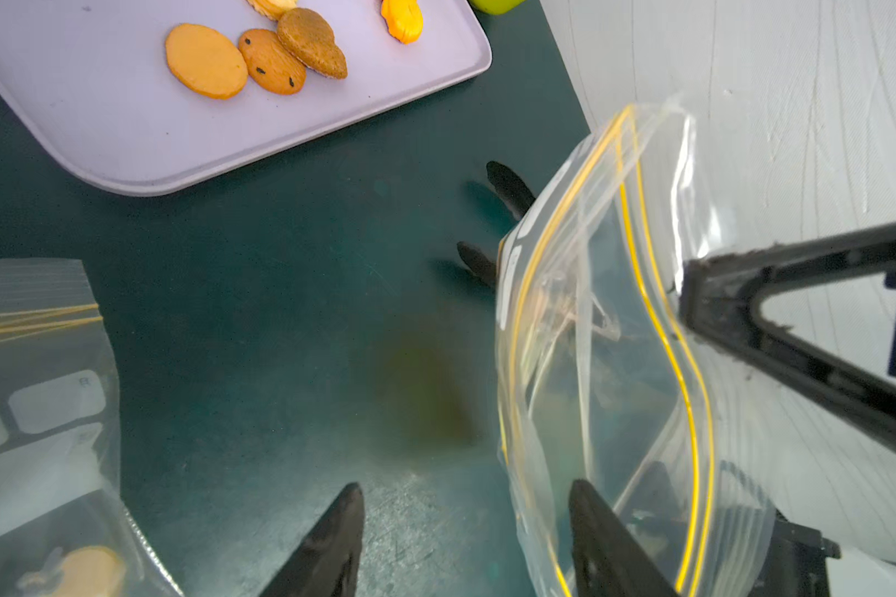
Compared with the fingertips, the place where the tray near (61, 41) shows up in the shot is higher.
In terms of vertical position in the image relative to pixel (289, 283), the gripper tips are further down.
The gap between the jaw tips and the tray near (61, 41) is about 282 millimeters.
